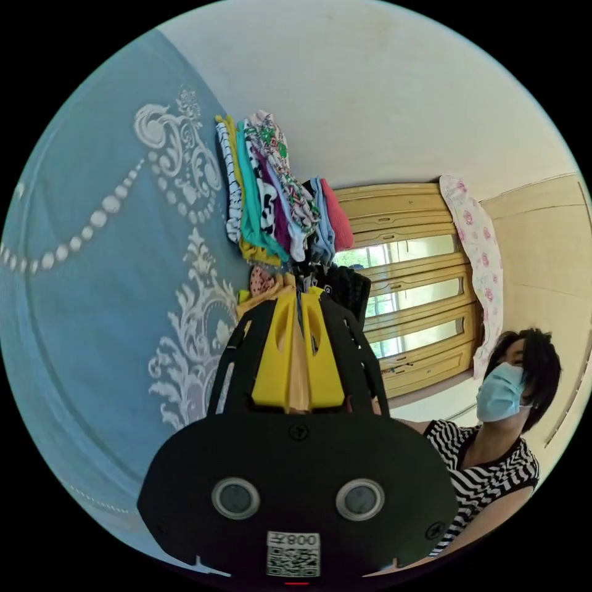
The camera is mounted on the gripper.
Q1. Is the surface at x=433, y=286 further away from the camera than the surface at x=152, y=380? Answer yes or no.
A1. yes

Q2. How far apart, point to point, are the surface at x=152, y=380 and the surface at x=433, y=286?
A2. 1724 mm

Q3. Report the depth value at the surface at x=414, y=242.
A3. 1177 mm

Q4. For the log: distance between the surface at x=382, y=183 and the surface at x=429, y=191?
A4. 457 mm

